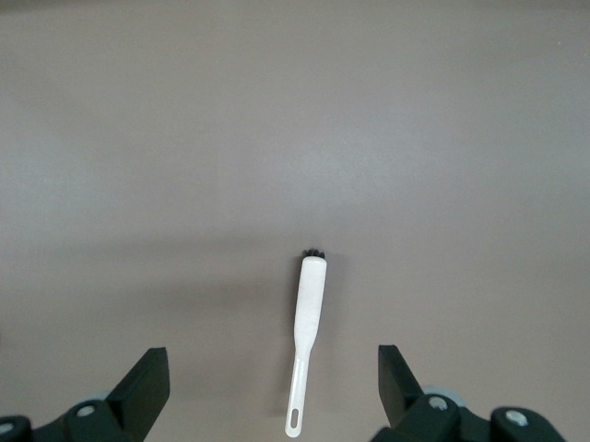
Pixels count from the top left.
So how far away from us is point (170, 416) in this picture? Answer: 621 millimeters
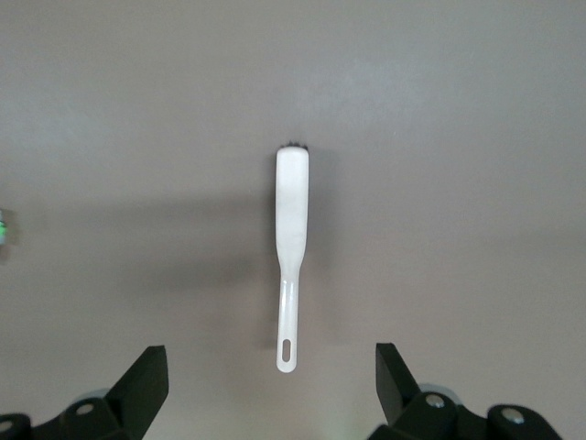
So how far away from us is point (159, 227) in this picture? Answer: 491 millimeters
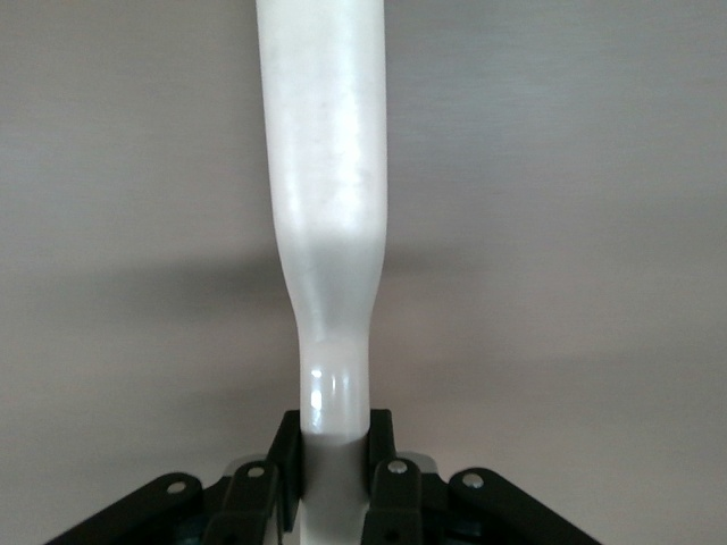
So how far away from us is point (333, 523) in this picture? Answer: 145 millimeters
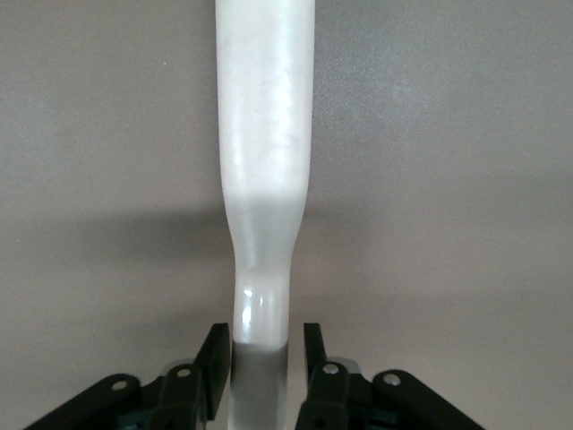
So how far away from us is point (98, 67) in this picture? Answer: 177 millimeters
